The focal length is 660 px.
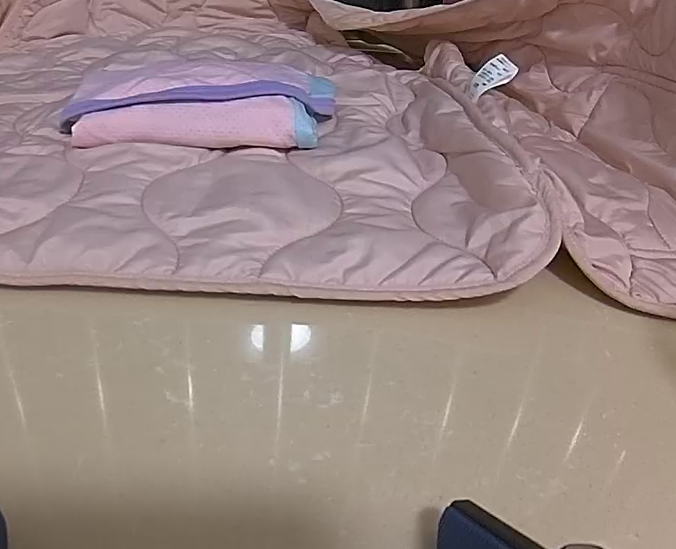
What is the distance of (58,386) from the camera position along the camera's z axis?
0.187m

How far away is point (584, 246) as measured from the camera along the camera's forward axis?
272mm

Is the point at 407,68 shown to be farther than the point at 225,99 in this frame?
Yes

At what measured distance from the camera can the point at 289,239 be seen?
267 millimetres

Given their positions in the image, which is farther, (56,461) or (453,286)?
(453,286)

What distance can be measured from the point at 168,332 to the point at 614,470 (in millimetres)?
150

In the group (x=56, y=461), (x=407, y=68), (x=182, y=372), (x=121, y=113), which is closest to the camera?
(x=56, y=461)

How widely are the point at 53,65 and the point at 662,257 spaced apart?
0.482m

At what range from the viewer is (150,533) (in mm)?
146

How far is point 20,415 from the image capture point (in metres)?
0.175

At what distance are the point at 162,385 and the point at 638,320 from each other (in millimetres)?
189

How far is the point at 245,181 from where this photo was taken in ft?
0.993

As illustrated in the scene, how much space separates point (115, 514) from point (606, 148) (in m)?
0.370

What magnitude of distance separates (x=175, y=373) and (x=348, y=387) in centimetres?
5.4

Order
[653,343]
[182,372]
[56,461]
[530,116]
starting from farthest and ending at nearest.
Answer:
[530,116]
[653,343]
[182,372]
[56,461]

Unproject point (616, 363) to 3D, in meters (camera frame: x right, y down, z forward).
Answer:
(0.103, 0.030, 0.227)

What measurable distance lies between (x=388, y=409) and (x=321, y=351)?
0.033m

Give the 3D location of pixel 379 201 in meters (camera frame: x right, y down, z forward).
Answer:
(0.019, -0.034, 0.306)

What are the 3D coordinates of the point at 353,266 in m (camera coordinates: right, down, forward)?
(0.006, -0.003, 0.251)

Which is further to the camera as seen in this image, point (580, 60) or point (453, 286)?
point (580, 60)

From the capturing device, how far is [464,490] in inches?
6.69

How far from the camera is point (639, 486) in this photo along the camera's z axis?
0.578 feet

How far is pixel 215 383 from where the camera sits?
19.7 centimetres
